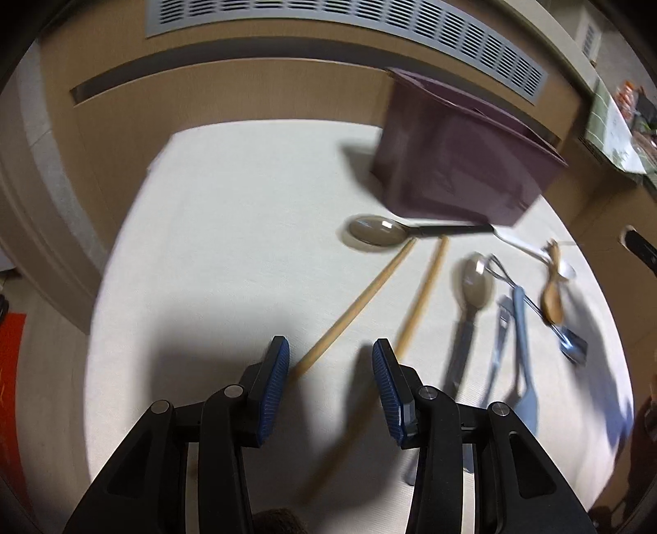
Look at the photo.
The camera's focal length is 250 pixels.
Input: Order pixel (145, 192) and pixel (250, 399) by distance to the camera: which is closest?
Output: pixel (250, 399)
Input: Which would the camera see as farther away: pixel (253, 234) or pixel (445, 103)?
Output: pixel (253, 234)
Input: what depth is pixel (207, 231) at
Measure in inches.
Output: 6.0
Input: How far is pixel (322, 97) from where the picture was taken in inches?
Output: 10.2
Input: is pixel (268, 207) closer than 4 in to the camera
Reply YES or NO.
Output: NO
Input: Report the point-to-point distance between pixel (322, 97) and pixel (268, 207). Measure in inches.
Output: 7.7
Input: How far apart, point to point, are pixel (207, 231) and pixel (250, 399) in inches?
Output: 4.7
